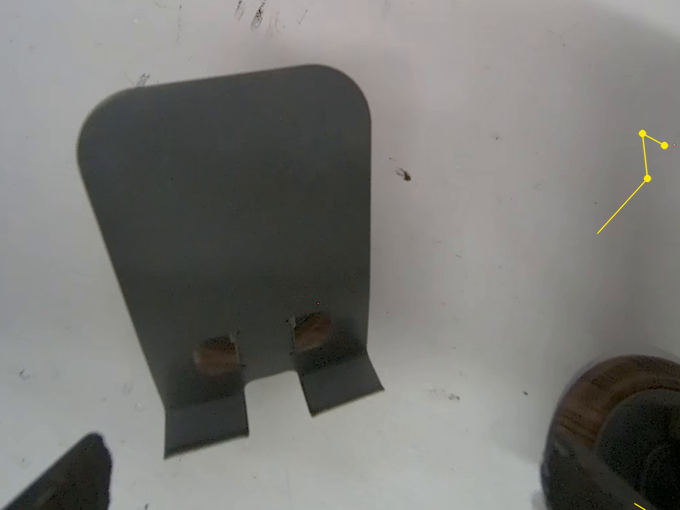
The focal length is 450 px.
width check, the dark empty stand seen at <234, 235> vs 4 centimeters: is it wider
yes
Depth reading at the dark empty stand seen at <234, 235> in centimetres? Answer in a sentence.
The dark empty stand seen at <234, 235> is at a depth of 11.7 centimeters.
